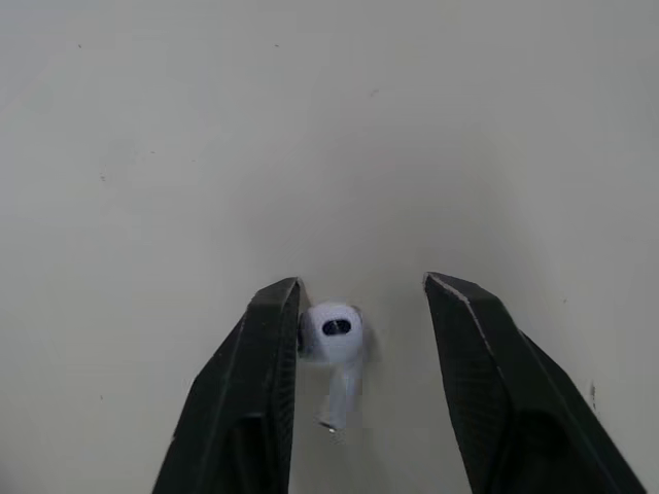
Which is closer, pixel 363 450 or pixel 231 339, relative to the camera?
pixel 231 339

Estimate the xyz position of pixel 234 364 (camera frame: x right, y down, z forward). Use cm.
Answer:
(-1.6, 1.9, 6.6)

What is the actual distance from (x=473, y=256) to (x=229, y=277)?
0.064 meters

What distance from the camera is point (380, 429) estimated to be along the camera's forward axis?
0.318ft

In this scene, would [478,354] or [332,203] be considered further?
[332,203]

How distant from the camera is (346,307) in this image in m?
0.098

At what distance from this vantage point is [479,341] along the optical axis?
0.069 meters

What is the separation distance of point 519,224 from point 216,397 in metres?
0.088

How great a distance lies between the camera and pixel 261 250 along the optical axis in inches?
4.03

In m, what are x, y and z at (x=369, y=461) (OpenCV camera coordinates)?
(0.009, 0.050, 0.095)

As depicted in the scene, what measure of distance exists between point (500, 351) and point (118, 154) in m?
0.099

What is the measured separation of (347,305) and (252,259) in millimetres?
27

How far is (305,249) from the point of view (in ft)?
0.338

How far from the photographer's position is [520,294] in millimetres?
107

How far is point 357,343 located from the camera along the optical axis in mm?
96

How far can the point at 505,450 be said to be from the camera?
0.203 ft

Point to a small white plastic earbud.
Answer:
(332, 333)
